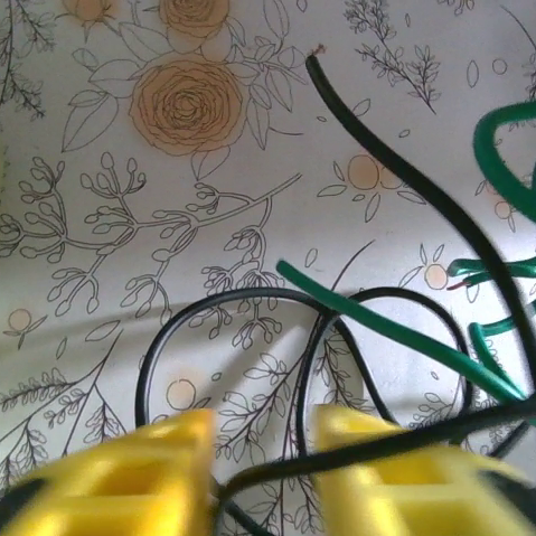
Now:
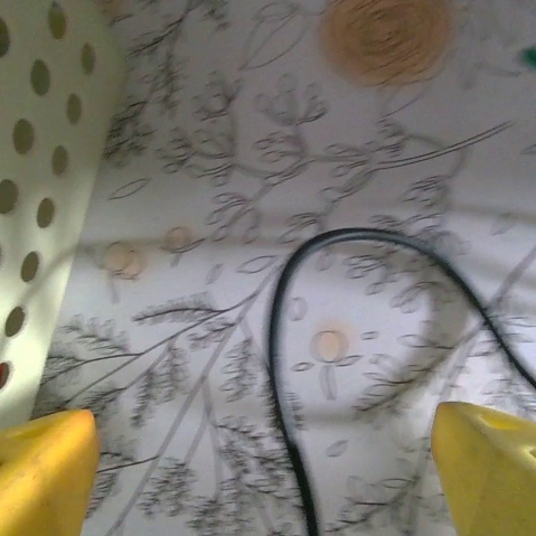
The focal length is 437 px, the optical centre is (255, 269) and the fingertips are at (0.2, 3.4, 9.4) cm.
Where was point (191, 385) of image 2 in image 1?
[54, 463]
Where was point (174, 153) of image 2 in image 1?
[5, 238]
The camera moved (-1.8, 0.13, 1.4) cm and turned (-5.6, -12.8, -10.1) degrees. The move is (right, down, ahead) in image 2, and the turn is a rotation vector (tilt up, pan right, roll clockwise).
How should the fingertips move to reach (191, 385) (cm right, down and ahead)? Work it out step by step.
Match in image 1: (54, 463)
Lens distortion: small
Without the rotation = (54, 463) rotated by (5.6, 12.8, 10.1) degrees = (144, 376)
Disparity in x = 144 − 191 = -47 px
Pixels from centre = 144 − 255 = -111 px
Depth = (focal length × move right − pixels from centre × move ahead) / disparity = (437 × (-1.8) − (-111) × 1.4) / (-47) = (-786.6 − (-155.4)) / (-47) = -631.2 / (-47) = 13.4 cm
Right of the camera = (x − centre x) × depth / focal length = (191 − 255) × 13.4 / 437 = -2.0 cm
Down from the camera = (y − centre y) × depth / focal length = (385 − 269) × 13.4 / 437 = 3.6 cm
From the fingertips = (right, down, depth) − fingertips = (-2.0, 3.6, 13.4) − (0.2, 3.4, 9.4) = (-2.2, 0.2, 4.0) cm
Between the fingers? no
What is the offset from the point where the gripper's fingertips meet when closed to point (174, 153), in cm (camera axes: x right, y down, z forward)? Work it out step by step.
Match in image 1: (5, 238)
Lens distortion: small
Without the rotation = (5, 238) rotated by (5.6, 12.8, 10.1) degrees = (130, 167)
Disparity in x = 130 − 174 = -44 px
Pixels from centre = 130 − 255 = -125 px
Depth = (focal length × move right − pixels from centre × move ahead) / disparity = (437 × (-1.8) − (-125) × 1.4) / (-44) = (-786.6 − (-175)) / (-44) = -611.6 / (-44) = 13.9 cm
Right of the camera = (x − centre x) × depth / focal length = (174 − 255) × 13.9 / 437 = -2.6 cm
Down from the camera = (y − centre y) × depth / focal length = (153 − 269) × 13.9 / 437 = -3.7 cm
From the fingertips = (right, down, depth) − fingertips = (-2.6, -3.7, 13.9) − (0.2, 3.4, 9.4) = (-2.8, -7.1, 4.5) cm
Between the fingers? no
